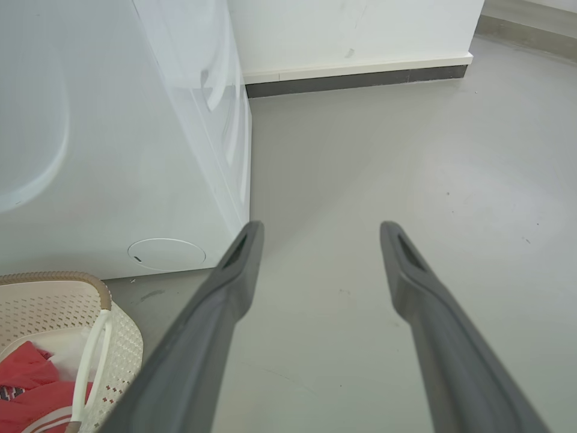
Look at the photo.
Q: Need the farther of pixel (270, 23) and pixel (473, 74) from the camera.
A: pixel (473, 74)
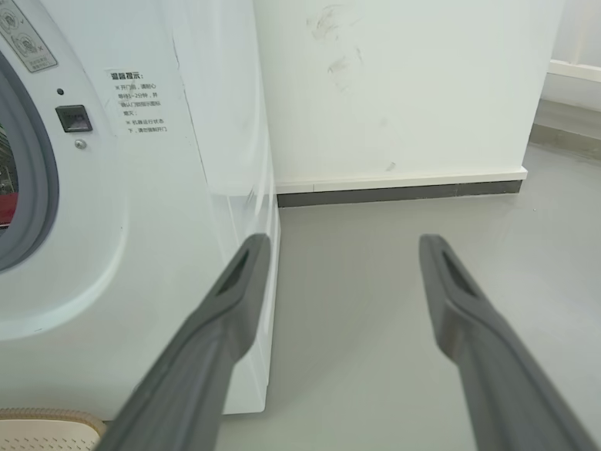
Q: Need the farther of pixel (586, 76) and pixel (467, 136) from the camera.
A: pixel (586, 76)
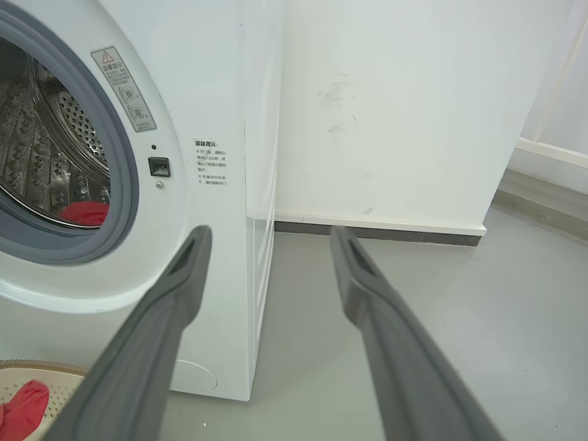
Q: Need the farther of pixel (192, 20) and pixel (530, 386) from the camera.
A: pixel (530, 386)
